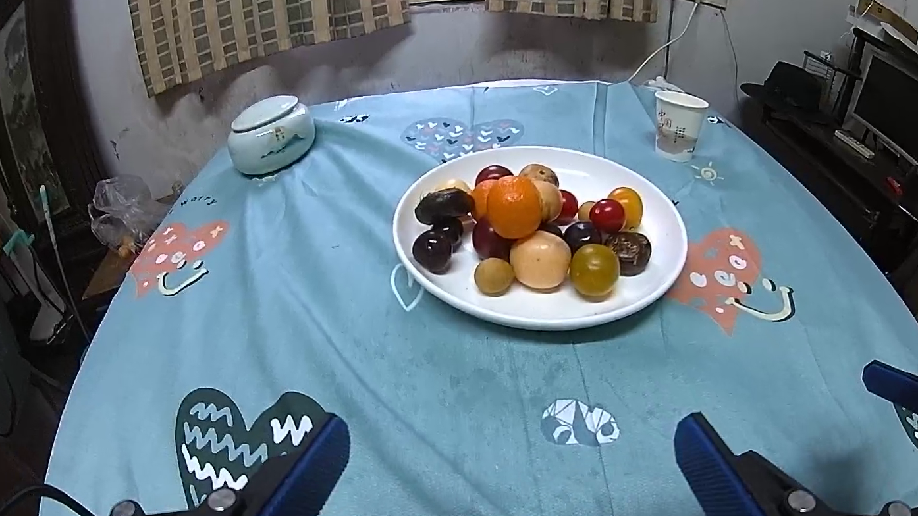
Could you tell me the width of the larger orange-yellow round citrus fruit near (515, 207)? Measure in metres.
0.040 m.
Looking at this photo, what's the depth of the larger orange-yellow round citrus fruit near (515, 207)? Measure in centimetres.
28.1 cm.
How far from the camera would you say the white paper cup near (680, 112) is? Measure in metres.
0.434 m.
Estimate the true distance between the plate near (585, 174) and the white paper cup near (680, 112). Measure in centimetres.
16.4 cm.
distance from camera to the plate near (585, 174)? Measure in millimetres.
419 mm.
